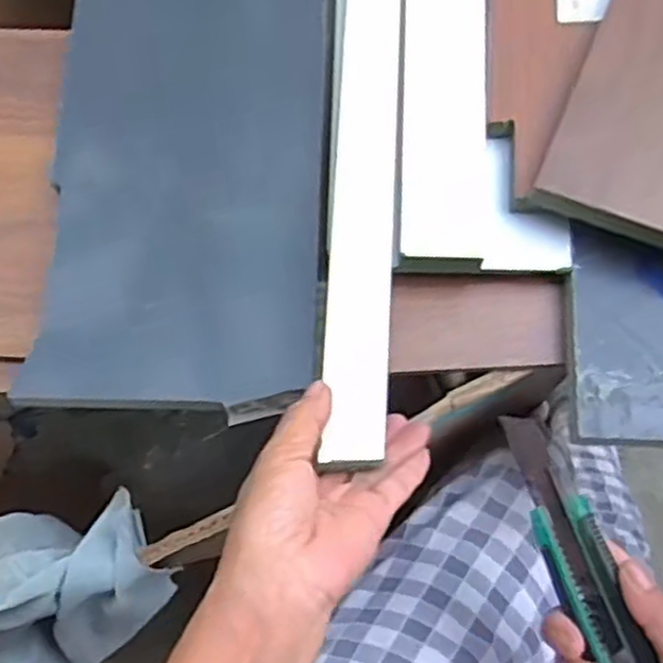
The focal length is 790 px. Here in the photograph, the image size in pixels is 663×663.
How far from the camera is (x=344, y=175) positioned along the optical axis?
1.531 feet

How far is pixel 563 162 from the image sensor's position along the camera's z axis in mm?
481

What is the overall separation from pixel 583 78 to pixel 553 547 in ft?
0.905

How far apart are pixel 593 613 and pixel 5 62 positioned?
0.509 m

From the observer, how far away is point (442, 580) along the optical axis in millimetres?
501

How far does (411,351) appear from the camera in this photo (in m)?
0.491

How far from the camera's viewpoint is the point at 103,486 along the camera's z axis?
0.852 metres

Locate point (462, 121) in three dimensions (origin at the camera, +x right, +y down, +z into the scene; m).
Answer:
(0.077, -0.122, 0.504)

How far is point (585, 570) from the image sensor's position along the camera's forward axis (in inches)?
15.33

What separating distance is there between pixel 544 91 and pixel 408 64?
84 millimetres

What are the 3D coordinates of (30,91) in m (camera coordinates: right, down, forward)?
(-0.202, -0.156, 0.538)

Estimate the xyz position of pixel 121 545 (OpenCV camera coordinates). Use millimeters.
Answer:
(-125, 128, 446)

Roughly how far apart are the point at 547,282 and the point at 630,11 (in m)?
0.165

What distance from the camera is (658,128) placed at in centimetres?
47.6

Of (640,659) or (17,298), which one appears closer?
(640,659)

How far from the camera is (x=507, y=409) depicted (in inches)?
25.24

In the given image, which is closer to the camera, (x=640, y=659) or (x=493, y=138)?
(x=640, y=659)

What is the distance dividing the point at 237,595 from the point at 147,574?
160mm

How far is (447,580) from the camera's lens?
50.1 cm

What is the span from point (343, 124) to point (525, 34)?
0.136 m
